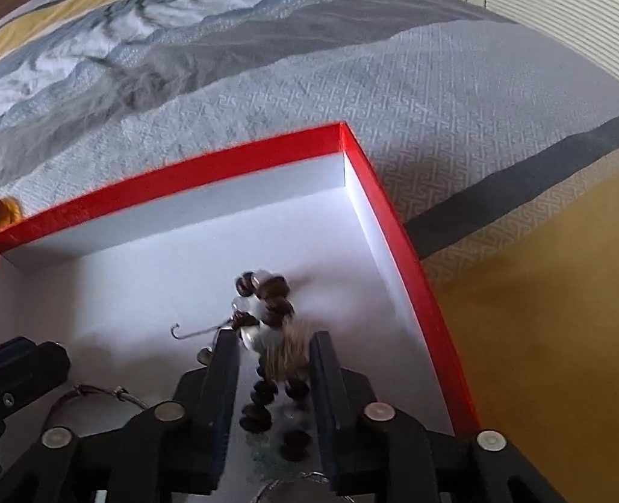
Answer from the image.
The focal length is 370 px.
[request] The red-walled white box at (377, 191) — depth? A rough figure will do. Reply in plain English.
[reply] The red-walled white box at (377, 191) sits about 13 cm away.
[request] The spot at pixel (289, 373) or the spot at pixel (5, 306): which one is farther away from the camera? Reply in plain English.
[reply] Probably the spot at pixel (5, 306).
[request] How much distance separates the camera from the spot at pixel (407, 227)? A rough figure will do. Reply in plain English.
[reply] Approximately 16 cm.
[request] From the camera's point of view, is the spot at pixel (486, 338) or the spot at pixel (290, 6) farther away? Reply in plain English.
[reply] Probably the spot at pixel (290, 6).
[request] Distance, the red-walled white box at (377, 191) to the spot at pixel (459, 38)? A rough figure will do. Reply in plain English.
[reply] They're about 24 cm apart.
[request] what is distance of the spot at pixel (192, 253) to the camera
A rough figure will do. Reply in plain English.
[reply] 16 cm.
